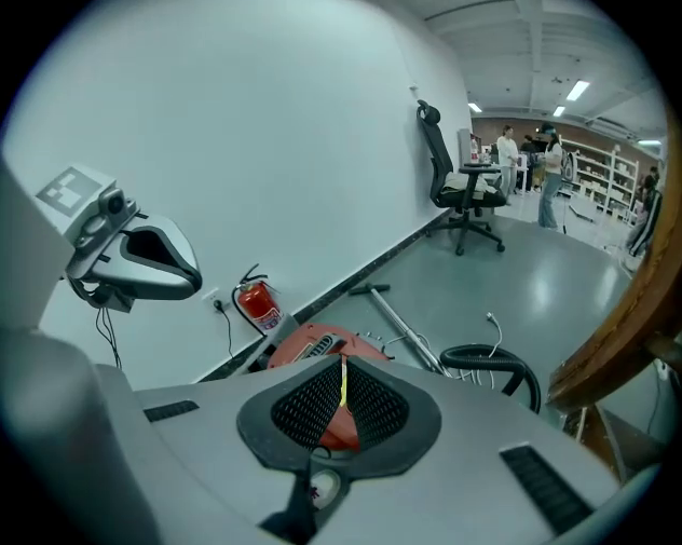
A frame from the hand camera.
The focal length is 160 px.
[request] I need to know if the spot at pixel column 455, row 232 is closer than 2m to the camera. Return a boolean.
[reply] true
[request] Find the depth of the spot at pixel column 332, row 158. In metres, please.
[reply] 0.720m
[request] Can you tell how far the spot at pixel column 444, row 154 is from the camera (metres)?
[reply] 1.028m
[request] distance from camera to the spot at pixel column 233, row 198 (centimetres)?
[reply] 54.4cm
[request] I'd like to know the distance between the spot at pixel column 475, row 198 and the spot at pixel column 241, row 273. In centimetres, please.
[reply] 145.2cm
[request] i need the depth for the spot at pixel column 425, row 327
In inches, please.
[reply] 28.9in
